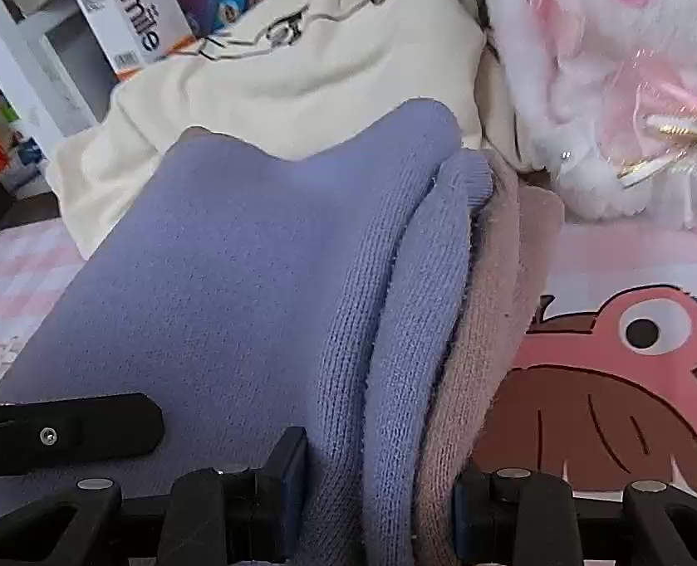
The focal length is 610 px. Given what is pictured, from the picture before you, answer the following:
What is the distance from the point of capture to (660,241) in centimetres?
25.1

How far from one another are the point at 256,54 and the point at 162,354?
256 millimetres

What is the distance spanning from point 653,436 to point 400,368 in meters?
0.124

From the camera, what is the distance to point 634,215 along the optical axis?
26.3cm

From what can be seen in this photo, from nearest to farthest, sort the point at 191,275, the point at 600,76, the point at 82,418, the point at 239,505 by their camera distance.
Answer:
the point at 239,505, the point at 82,418, the point at 191,275, the point at 600,76

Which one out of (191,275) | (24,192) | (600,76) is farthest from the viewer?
(24,192)

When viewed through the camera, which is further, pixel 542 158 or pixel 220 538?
pixel 542 158

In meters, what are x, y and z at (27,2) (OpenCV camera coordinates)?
(-0.255, -0.224, 0.411)

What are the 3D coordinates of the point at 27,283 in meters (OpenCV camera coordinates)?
(-0.262, -0.001, 0.461)

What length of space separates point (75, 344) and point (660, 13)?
0.232 m

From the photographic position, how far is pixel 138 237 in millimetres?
204

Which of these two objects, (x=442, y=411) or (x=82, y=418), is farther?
(x=82, y=418)

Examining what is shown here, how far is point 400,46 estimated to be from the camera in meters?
0.318

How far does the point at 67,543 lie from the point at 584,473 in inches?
6.74

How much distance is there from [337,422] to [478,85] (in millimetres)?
231

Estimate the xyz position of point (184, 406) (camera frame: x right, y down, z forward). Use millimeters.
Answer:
(-44, 32, 158)

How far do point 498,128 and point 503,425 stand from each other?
5.93 inches

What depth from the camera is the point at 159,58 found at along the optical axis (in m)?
0.414

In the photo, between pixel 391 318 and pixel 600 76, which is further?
pixel 600 76

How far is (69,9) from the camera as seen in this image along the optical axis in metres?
0.448

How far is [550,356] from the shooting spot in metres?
0.233

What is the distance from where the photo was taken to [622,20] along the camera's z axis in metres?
0.205

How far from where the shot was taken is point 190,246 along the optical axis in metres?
0.197
